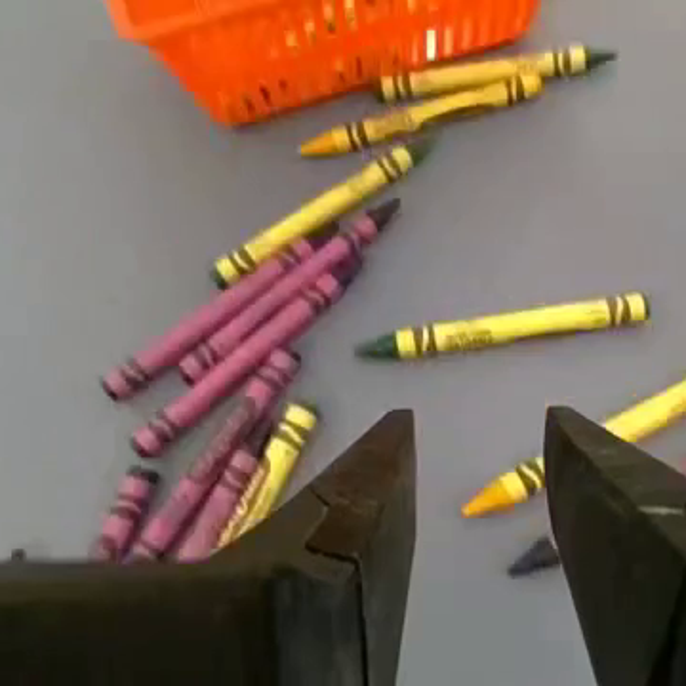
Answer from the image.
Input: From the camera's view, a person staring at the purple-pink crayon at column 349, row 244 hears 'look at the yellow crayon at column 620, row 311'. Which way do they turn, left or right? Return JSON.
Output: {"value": "right"}
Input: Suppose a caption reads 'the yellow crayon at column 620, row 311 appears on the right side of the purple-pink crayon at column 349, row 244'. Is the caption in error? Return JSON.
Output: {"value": "no"}
